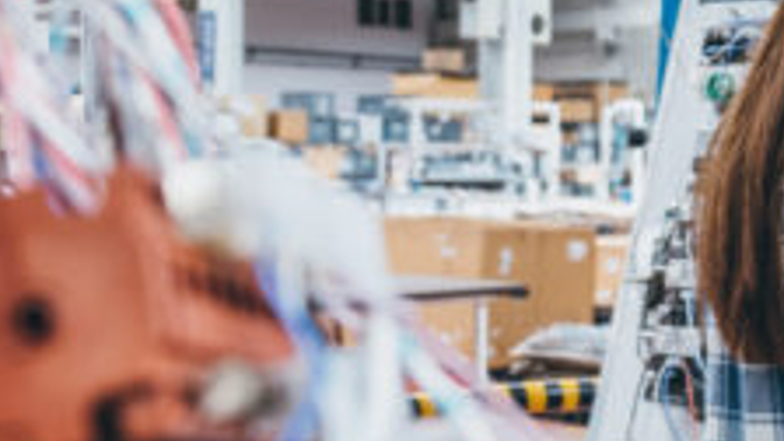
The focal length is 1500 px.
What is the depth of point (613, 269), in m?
7.295
